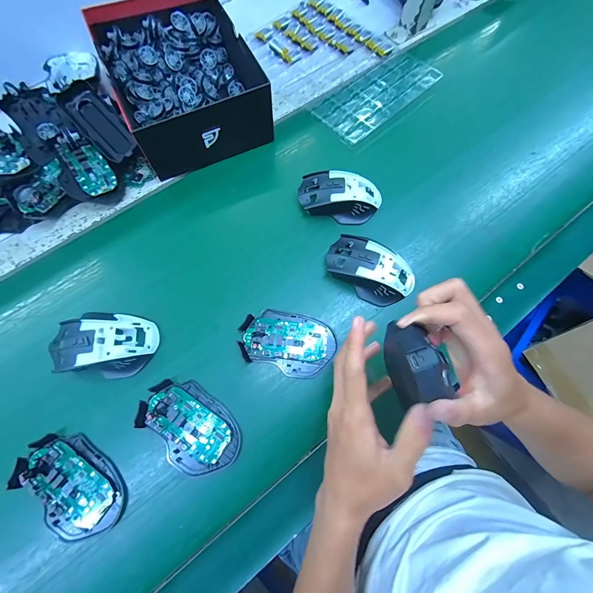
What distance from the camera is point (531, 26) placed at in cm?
72.7

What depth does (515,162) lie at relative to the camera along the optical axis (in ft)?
1.532

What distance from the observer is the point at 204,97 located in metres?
0.473

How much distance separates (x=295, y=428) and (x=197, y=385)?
0.404 feet

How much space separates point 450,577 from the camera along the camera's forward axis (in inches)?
10.95

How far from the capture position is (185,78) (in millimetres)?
478

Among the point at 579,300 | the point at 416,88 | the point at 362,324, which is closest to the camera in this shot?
the point at 362,324

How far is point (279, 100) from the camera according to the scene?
0.496m

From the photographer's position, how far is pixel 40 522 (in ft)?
0.976

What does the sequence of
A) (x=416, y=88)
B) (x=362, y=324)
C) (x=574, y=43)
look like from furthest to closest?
(x=574, y=43) > (x=416, y=88) > (x=362, y=324)

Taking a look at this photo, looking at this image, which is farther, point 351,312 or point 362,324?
point 351,312

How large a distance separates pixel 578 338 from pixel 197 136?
2.395ft

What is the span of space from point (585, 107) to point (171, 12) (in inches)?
27.12

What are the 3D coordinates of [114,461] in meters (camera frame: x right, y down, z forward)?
(-0.196, 0.178, 0.323)

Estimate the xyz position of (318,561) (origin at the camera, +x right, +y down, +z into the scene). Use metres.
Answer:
(0.019, 0.237, 0.268)

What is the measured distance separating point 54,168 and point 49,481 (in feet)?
1.273

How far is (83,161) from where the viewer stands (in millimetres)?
413

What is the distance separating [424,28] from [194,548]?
868mm

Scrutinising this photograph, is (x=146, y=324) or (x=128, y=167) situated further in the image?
(x=128, y=167)

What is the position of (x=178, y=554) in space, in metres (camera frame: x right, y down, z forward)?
(-0.118, 0.259, 0.301)

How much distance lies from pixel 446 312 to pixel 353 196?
9.19 inches

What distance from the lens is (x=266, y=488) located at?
0.324m

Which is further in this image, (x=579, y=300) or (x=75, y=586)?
(x=579, y=300)
